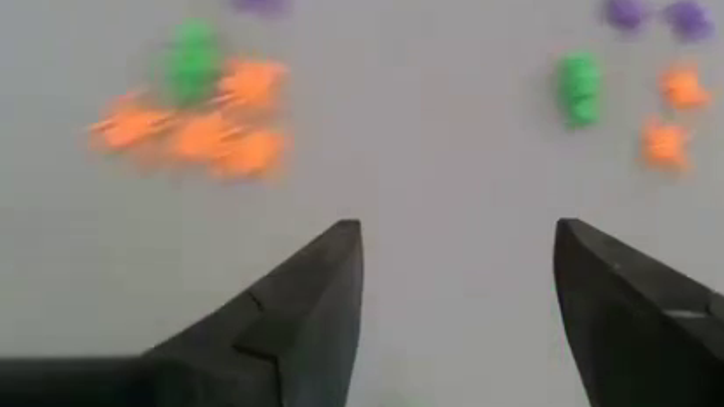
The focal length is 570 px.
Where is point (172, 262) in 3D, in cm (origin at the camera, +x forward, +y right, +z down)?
(22.5, -7.1, 2.2)

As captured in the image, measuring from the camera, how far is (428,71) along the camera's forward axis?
0.266 meters

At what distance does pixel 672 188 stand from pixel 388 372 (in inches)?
6.50

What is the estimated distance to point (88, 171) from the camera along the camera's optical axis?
0.229m

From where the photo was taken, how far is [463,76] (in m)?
0.268

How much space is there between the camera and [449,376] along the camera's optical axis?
0.229m

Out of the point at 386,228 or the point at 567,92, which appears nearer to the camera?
the point at 386,228

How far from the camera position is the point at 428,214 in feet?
0.809

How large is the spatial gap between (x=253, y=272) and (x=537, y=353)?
12.0 cm

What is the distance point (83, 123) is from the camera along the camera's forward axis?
0.764 ft

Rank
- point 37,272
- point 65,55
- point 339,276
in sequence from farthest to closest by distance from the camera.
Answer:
1. point 65,55
2. point 37,272
3. point 339,276

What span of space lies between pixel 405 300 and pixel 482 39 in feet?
0.440

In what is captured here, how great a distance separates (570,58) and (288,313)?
0.254 metres

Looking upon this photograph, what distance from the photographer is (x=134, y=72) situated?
241mm

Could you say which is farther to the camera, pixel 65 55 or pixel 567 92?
pixel 567 92

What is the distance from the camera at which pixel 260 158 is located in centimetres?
24.0

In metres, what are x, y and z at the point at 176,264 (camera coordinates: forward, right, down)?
(0.225, -0.070, 0.022)

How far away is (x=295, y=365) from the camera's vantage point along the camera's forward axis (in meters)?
0.065

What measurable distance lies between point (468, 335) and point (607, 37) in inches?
6.86

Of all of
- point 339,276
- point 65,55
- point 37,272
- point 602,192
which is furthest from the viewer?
point 602,192

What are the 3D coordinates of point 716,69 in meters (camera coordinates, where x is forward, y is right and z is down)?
(0.295, 0.195, -0.074)

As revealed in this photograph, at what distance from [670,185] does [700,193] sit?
0.055ft

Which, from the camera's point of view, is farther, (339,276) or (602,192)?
(602,192)
